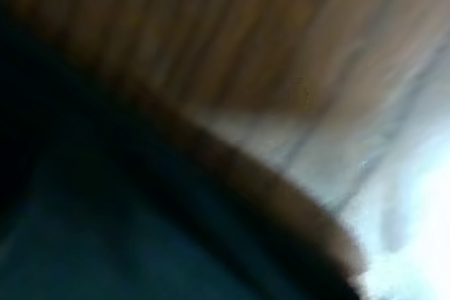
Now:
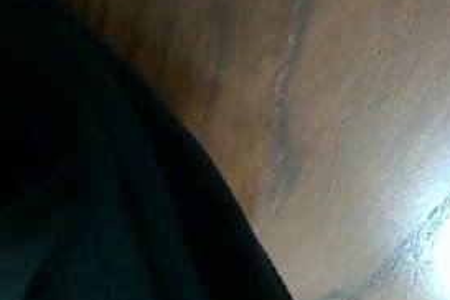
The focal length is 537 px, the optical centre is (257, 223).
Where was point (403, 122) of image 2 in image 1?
out of view
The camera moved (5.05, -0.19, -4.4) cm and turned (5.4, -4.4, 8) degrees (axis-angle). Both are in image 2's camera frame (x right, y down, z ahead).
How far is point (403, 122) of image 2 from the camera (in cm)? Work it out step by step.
Match in image 1: out of view, so can't triangulate
Depth ≈ 13.3 cm
